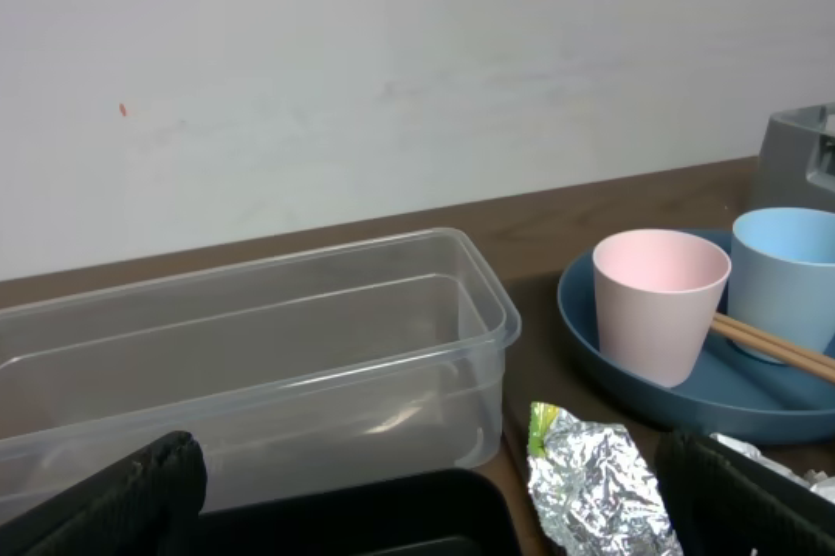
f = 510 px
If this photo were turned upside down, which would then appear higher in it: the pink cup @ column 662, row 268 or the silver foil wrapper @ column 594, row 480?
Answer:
the silver foil wrapper
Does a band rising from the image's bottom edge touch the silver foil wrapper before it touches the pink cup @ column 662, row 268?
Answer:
yes
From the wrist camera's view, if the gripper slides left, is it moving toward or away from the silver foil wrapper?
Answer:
away from
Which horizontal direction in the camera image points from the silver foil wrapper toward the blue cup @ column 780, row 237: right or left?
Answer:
right
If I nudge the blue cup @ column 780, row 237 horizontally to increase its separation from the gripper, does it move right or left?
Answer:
right
